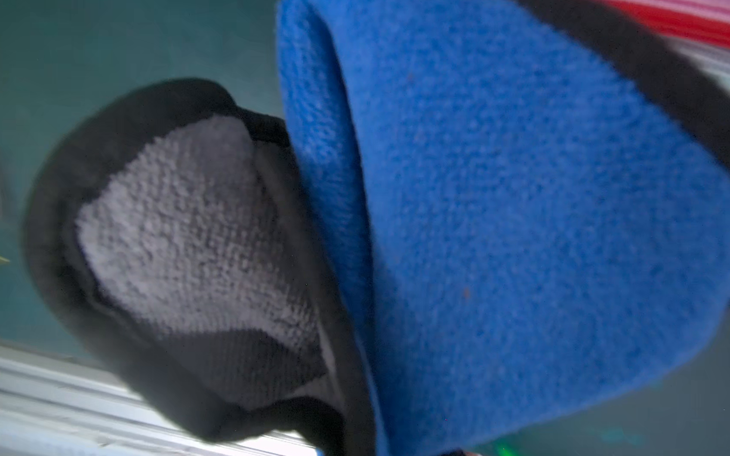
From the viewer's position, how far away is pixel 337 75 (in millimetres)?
65

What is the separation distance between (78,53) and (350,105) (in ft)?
0.578

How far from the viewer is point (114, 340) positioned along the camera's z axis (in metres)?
0.054

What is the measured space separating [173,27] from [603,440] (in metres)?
0.386

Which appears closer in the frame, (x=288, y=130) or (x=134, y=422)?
(x=288, y=130)

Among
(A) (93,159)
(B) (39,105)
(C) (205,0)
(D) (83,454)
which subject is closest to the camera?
(A) (93,159)

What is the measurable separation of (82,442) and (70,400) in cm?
6.1

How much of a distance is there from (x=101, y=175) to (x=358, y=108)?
0.050m

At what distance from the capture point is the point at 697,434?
8.60 inches

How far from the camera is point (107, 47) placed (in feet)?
0.482

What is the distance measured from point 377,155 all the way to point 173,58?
145mm

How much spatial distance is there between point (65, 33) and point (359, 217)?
0.623ft

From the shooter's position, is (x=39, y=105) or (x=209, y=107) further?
(x=39, y=105)

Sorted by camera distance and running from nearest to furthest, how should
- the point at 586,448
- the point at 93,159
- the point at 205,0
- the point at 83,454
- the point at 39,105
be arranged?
the point at 93,159, the point at 205,0, the point at 39,105, the point at 586,448, the point at 83,454

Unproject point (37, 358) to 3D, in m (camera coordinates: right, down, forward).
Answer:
(-0.281, 0.105, 0.242)

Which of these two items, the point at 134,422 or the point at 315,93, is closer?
the point at 315,93

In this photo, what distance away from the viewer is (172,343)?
0.194ft

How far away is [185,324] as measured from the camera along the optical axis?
59mm

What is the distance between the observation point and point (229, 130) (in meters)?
0.066

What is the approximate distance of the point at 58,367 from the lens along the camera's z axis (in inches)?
9.60

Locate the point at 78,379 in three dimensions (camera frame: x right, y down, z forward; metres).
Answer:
(-0.251, 0.124, 0.247)

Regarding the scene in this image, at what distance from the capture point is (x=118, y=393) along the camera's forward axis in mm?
249

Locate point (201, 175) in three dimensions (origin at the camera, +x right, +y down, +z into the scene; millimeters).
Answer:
(-33, -10, 59)
